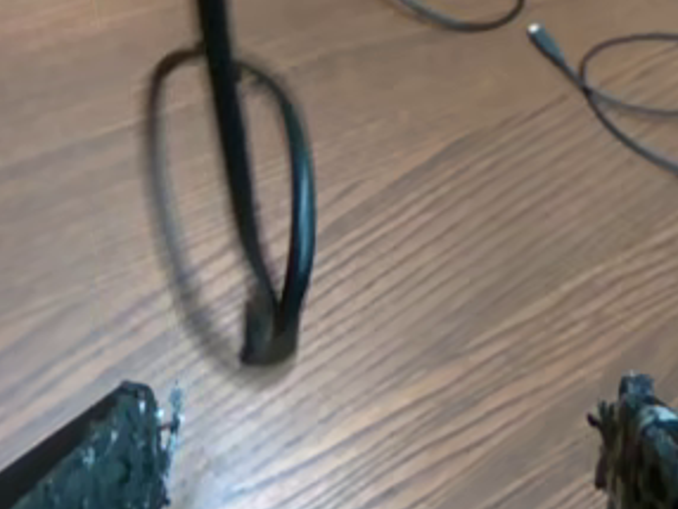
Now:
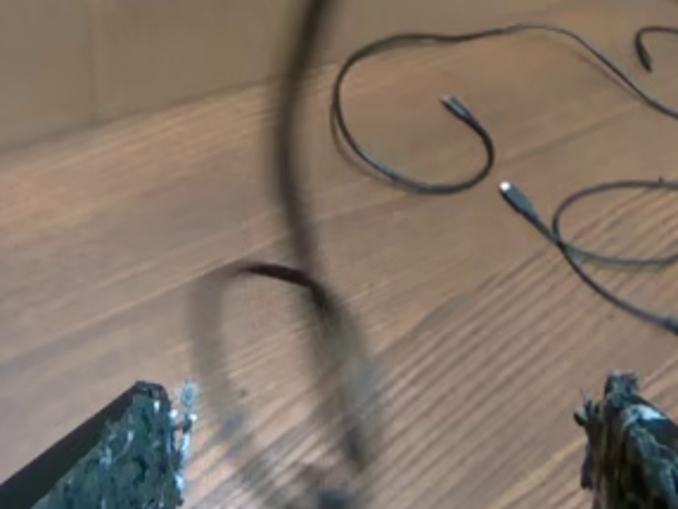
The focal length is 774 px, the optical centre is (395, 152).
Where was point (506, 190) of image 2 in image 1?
[534, 33]
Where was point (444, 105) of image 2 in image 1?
out of view
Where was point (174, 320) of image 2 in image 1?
[192, 133]
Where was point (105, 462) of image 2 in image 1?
on the gripper
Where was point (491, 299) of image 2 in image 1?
[511, 136]
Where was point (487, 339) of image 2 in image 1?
[504, 174]
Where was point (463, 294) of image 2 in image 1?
[483, 130]
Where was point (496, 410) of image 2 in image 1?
[508, 240]
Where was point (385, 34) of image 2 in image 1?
out of view
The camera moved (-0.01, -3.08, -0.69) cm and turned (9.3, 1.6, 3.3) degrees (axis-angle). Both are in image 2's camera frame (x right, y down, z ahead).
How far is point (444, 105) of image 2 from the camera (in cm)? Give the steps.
In image 1: out of view, so can't triangulate
Depth by eye ≈ 69.8 cm
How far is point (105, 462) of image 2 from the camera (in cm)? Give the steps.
In image 1: it moves with the camera, so can't triangulate
Depth by eye ≈ 7.4 cm
